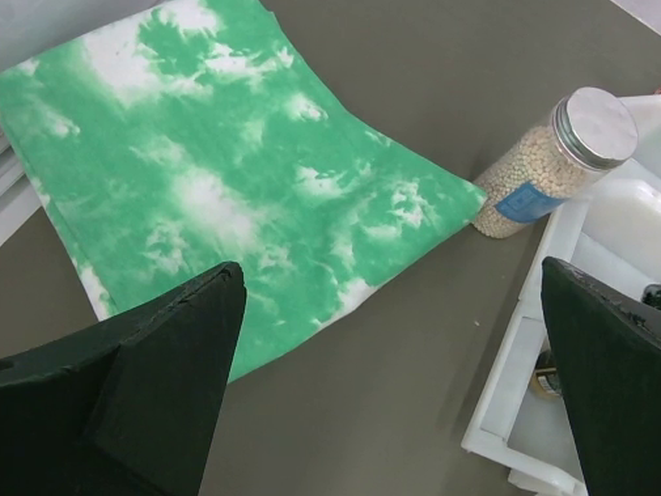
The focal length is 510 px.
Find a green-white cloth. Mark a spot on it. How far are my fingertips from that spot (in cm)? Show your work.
Where the fingertips would meet: at (390, 272), depth: about 14.9 cm
Green-white cloth: at (181, 143), depth: about 35.8 cm
Ahead = object depth - fingertip depth = 35.8 - 14.9 = 20.9 cm
Right of the fingertips: about -14.6 cm
Down from the fingertips: about -6.3 cm
Distance = sqrt(ahead^2 + right^2 + down^2) = sqrt(20.9^2 + (-14.6)^2 + (-6.3)^2) = 26.3 cm
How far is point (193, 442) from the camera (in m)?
0.112
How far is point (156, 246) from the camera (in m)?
0.323
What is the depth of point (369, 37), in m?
0.493
